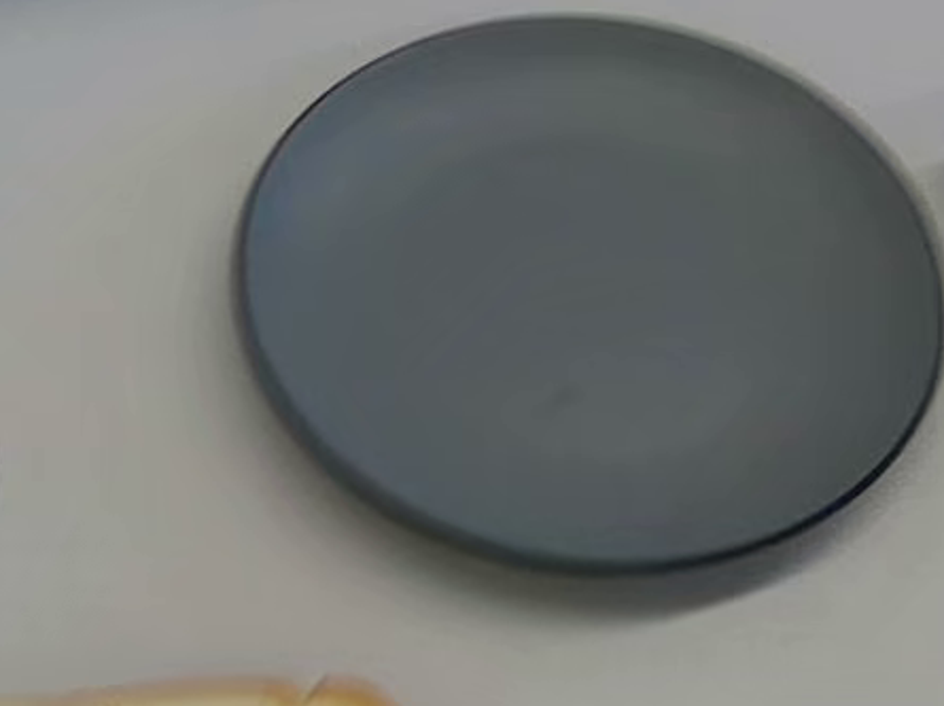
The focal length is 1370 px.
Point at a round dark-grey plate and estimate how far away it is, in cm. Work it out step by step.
Location: (588, 270)
Edge pixels: (242, 226), (939, 365)
Apparent size = √((939 - 242)² + (365 - 226)²) = 711 px
Physical size ≈ 22.3 cm
Depth = focal length × physical size / apparent size = 1370 × 22.3 / 711 = 43.0 cm
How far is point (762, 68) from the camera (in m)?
0.481
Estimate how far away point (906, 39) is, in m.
0.527
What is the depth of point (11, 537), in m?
0.411
